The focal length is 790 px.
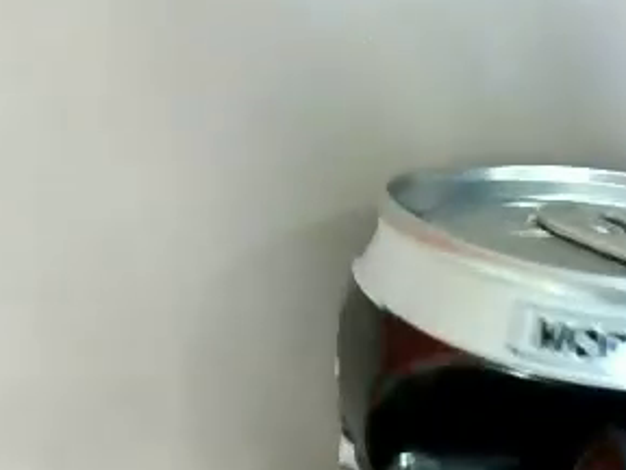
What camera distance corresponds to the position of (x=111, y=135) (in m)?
0.140

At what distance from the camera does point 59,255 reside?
0.148 meters

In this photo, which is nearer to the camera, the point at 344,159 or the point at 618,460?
the point at 618,460

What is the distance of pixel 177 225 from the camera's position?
0.143 metres

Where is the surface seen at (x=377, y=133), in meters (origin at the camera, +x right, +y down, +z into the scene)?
(0.011, -0.017, 0.134)

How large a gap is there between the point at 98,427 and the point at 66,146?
5.8 centimetres

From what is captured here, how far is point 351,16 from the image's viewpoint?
12.9 cm

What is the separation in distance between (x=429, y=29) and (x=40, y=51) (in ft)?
0.231

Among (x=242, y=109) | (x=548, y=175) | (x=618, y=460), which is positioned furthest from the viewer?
(x=242, y=109)

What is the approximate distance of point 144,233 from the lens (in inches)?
5.69

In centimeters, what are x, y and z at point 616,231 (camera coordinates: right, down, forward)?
(4.0, -0.1, 9.9)

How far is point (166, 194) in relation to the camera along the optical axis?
0.465ft

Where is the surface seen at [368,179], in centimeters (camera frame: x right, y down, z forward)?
(0.9, -1.0, 13.6)

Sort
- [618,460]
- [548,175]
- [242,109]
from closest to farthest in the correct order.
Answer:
[618,460] < [548,175] < [242,109]

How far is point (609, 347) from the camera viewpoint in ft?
0.246

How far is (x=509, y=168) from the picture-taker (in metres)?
0.120

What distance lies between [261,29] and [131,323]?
0.199ft

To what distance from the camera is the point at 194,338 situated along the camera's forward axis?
14.9cm

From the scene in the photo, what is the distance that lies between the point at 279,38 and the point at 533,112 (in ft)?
0.147

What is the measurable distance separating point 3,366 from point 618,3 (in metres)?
0.138

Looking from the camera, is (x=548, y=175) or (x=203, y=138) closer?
(x=548, y=175)

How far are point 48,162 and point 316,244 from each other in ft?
0.174

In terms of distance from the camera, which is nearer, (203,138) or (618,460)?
(618,460)
